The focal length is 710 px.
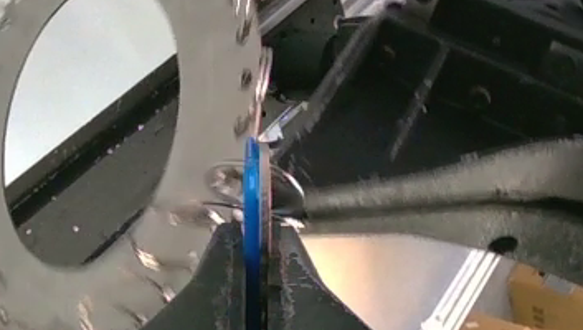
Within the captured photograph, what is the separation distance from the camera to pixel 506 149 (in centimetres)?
18.6

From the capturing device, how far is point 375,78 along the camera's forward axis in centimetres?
20.7

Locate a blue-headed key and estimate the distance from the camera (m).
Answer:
[253, 292], 0.106 m

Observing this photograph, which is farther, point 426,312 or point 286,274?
point 426,312

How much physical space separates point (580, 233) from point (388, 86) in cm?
6.8

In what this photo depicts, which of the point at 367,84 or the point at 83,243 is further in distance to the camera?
the point at 83,243

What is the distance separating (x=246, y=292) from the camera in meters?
0.104

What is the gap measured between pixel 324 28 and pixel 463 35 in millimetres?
468

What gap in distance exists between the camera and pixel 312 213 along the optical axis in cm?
16.5

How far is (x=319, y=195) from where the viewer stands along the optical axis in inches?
6.48

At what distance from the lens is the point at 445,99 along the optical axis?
20.8 cm

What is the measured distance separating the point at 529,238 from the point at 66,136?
371mm

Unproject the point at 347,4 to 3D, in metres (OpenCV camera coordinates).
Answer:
(0.057, -0.166, 0.732)

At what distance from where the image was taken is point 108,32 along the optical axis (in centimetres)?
51.1

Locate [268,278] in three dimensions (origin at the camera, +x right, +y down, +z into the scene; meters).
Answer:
(-0.004, 0.017, 0.109)

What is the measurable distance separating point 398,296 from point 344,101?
0.727 m

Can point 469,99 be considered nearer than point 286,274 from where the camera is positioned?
No

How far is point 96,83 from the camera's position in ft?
1.672
